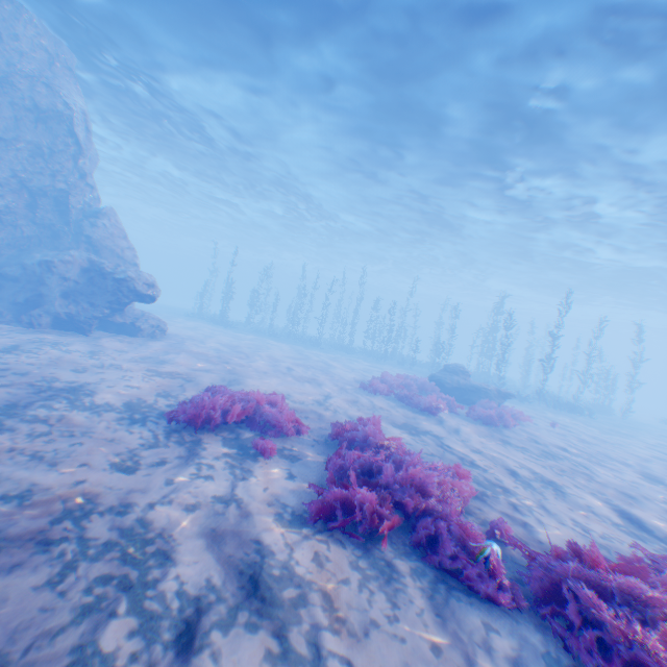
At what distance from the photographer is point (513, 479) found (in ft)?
24.6

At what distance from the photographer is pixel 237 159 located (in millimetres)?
24547

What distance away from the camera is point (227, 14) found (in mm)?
12125

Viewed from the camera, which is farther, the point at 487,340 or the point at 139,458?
the point at 487,340

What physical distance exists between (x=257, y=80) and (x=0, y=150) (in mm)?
11088

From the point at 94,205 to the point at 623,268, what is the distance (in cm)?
4007

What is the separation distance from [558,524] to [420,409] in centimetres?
657

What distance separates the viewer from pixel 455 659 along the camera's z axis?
288 cm

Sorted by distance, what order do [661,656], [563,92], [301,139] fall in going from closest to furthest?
[661,656] → [563,92] → [301,139]

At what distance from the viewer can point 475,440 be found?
10195mm

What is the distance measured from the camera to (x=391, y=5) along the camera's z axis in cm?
1050

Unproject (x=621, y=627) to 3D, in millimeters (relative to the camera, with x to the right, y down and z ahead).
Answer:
(2695, 2754, 3119)

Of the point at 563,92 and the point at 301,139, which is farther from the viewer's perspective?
the point at 301,139

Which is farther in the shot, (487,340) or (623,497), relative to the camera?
(487,340)

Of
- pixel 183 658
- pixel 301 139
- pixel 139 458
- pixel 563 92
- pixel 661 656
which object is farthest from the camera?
pixel 301 139

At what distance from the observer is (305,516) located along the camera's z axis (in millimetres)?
4461

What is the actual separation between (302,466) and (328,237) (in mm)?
38274

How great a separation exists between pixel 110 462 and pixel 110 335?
1176 cm

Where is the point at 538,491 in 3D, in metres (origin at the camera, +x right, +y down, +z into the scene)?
(4.39, 3.39, 7.15)

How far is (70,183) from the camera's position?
50.0 feet

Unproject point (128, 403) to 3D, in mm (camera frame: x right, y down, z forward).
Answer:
(-4349, 1494, 7082)

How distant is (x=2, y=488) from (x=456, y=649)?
5.07 m

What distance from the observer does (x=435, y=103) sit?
14.4 metres
